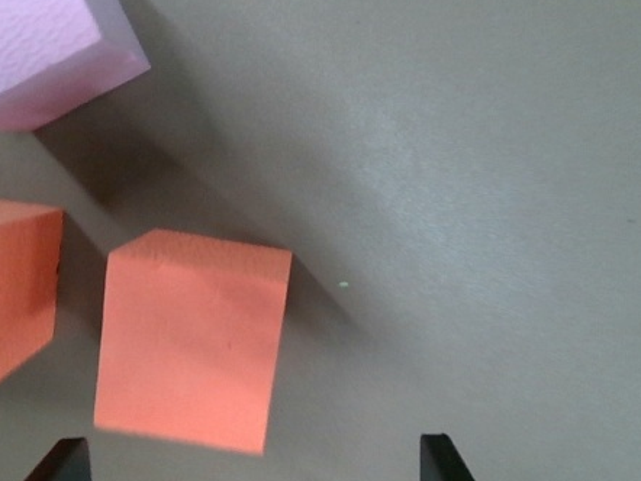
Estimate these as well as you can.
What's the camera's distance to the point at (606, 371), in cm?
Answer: 25.3 cm
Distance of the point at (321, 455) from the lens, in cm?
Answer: 25.4 cm
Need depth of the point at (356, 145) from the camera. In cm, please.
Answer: 23.4 cm
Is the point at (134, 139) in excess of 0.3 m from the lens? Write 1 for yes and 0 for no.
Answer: 0
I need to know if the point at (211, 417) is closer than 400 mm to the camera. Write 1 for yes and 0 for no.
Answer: 1
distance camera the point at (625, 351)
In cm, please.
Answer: 25.1 cm
